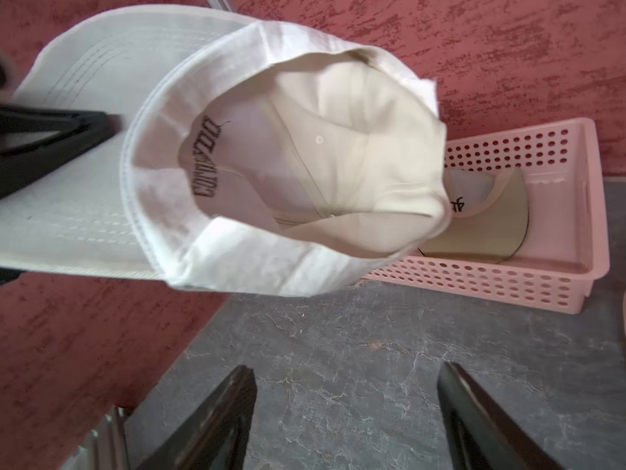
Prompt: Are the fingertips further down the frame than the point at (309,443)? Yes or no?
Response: no

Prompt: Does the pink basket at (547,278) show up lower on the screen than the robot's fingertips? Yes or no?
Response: no

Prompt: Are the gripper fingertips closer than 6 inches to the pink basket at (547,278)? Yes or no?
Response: no

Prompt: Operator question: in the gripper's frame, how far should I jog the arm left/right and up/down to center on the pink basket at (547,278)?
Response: 8.1 inches to the right, then 2.8 inches down

